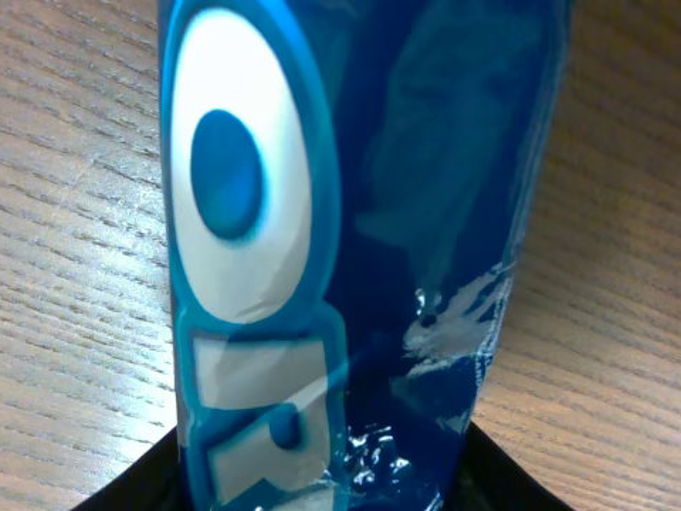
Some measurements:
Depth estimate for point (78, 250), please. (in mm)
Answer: 85 mm
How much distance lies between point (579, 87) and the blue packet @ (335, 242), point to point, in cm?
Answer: 5.6 cm
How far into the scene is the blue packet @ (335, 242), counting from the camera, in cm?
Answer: 5.2 cm
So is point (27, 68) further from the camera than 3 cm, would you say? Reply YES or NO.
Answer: YES
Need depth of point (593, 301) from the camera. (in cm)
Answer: 9.6 cm
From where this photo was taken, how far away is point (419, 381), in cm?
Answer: 6.1 cm
